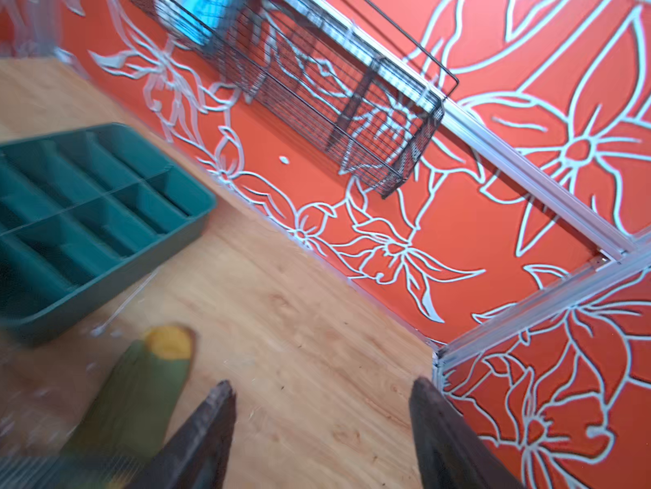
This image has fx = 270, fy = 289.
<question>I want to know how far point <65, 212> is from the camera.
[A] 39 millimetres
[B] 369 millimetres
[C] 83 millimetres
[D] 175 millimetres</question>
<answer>B</answer>
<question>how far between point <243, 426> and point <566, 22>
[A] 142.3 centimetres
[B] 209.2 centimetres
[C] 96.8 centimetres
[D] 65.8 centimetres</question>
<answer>D</answer>
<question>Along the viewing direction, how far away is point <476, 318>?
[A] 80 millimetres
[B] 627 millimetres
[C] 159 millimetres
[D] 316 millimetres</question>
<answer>B</answer>
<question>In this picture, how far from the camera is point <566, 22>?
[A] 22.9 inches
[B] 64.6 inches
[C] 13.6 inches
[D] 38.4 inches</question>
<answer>C</answer>
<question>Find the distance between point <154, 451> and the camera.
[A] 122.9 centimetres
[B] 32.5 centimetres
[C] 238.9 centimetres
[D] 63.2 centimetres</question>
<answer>B</answer>
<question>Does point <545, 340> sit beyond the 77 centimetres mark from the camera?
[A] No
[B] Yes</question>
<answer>A</answer>
